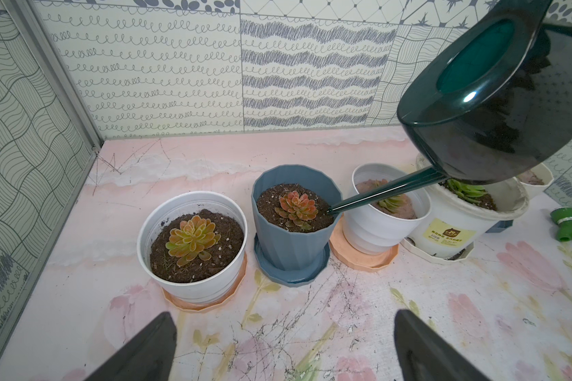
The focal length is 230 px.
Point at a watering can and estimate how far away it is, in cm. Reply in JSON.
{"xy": [506, 96], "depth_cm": 19.2}
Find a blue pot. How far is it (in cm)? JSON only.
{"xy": [290, 249], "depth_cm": 31.9}
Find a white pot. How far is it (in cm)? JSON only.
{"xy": [204, 291], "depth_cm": 27.0}
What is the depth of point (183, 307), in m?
0.336
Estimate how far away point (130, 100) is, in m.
0.575
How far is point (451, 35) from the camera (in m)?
0.661
